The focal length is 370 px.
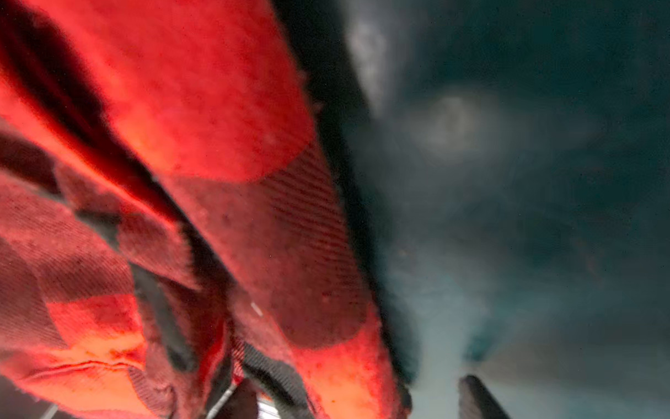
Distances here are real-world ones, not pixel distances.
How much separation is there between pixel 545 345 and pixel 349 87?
0.213ft

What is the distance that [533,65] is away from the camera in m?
0.04

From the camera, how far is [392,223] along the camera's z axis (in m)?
0.07

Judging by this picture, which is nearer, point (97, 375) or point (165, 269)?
point (165, 269)

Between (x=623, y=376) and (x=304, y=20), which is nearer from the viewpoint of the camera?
(x=304, y=20)

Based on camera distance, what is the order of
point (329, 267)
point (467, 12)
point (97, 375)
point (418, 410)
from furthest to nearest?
point (418, 410) → point (97, 375) → point (329, 267) → point (467, 12)

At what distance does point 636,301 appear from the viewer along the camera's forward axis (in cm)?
5.9

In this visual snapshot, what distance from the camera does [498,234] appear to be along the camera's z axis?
2.37 inches

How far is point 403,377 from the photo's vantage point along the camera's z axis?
0.406 feet

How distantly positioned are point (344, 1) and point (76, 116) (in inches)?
1.62

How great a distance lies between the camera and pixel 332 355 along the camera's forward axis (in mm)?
76

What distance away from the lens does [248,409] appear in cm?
8.9

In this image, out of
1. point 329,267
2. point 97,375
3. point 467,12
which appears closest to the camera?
point 467,12

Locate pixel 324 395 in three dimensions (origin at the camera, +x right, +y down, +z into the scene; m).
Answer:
(-0.002, 0.039, 0.087)

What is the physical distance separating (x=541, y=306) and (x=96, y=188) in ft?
0.27

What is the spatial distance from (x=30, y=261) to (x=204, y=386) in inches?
2.26

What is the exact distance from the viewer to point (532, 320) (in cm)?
7.3

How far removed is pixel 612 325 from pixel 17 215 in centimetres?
13.0

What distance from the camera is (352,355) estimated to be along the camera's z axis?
7.7cm

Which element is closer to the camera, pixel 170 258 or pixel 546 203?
pixel 546 203

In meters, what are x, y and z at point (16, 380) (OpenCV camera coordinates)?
(-0.096, 0.048, 0.119)

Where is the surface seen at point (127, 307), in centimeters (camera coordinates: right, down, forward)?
(-5.6, 2.4, 10.4)

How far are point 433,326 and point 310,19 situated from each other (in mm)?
71
